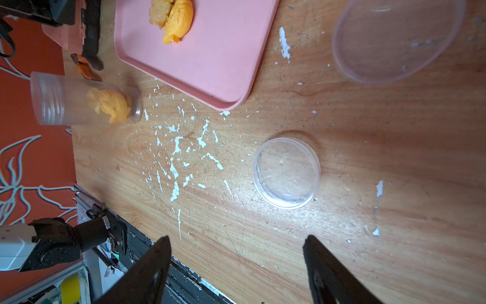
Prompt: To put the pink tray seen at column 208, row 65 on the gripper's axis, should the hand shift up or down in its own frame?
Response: up

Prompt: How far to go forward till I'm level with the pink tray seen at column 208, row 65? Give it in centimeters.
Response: 16.7

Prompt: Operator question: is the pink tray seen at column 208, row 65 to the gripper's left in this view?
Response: Yes.

